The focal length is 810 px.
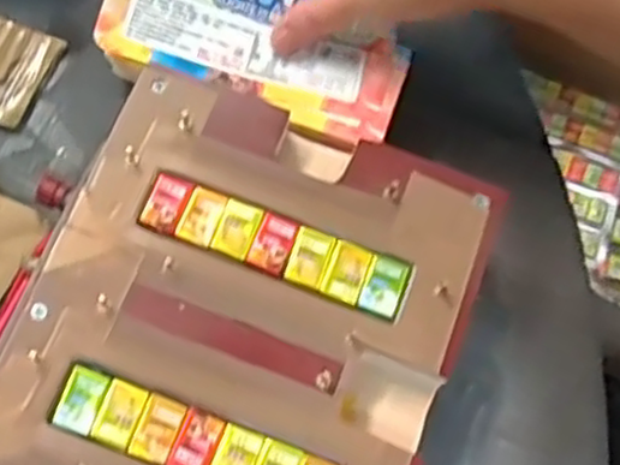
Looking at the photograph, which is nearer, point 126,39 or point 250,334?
point 250,334

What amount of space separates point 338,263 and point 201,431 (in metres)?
0.094

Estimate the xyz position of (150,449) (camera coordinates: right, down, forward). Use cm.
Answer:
(-6.4, 8.8, 31.9)

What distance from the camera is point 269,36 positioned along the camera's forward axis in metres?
0.419

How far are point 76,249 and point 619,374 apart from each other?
0.483 m

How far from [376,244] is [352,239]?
0.036 ft

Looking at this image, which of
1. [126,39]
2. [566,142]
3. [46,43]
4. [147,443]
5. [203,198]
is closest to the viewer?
[147,443]

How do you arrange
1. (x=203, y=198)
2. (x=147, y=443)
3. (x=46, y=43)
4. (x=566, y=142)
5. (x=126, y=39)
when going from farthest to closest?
(x=566, y=142)
(x=46, y=43)
(x=126, y=39)
(x=203, y=198)
(x=147, y=443)

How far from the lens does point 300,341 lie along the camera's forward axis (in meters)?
0.344

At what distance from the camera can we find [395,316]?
13.95 inches

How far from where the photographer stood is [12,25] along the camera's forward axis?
1.461ft

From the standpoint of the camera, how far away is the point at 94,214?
355mm

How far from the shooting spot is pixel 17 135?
426 millimetres

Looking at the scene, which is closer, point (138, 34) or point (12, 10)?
point (138, 34)

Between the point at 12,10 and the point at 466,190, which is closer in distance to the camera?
the point at 466,190

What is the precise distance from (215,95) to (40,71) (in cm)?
11.9

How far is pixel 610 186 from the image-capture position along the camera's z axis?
2.898ft

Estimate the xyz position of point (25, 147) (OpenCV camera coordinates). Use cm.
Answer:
(-15.2, -4.6, 42.3)

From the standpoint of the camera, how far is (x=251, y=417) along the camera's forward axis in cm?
33.0

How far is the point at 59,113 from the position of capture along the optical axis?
0.433 m

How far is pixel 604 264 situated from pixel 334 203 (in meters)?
0.557

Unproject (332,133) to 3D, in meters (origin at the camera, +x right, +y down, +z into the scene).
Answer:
(0.010, -0.048, 0.407)

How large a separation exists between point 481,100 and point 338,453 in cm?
23.7
